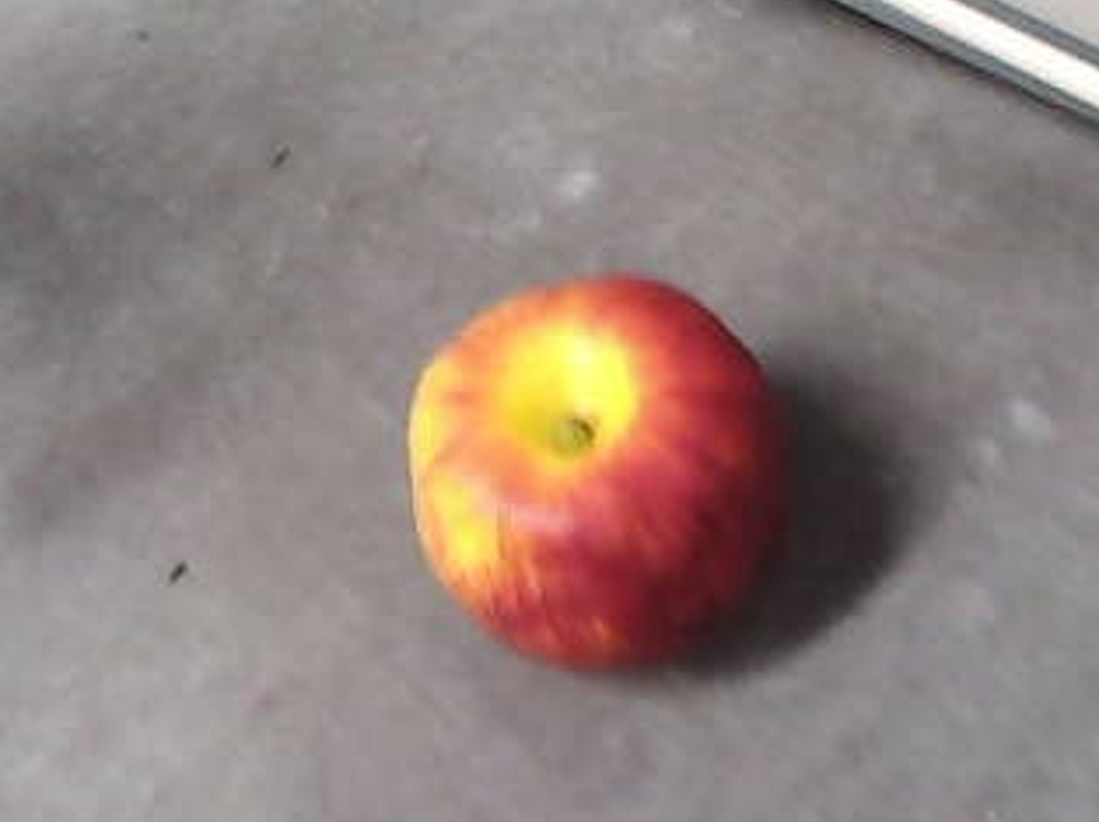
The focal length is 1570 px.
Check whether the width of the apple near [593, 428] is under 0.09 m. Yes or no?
Yes.
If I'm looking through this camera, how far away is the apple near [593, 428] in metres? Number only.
0.286
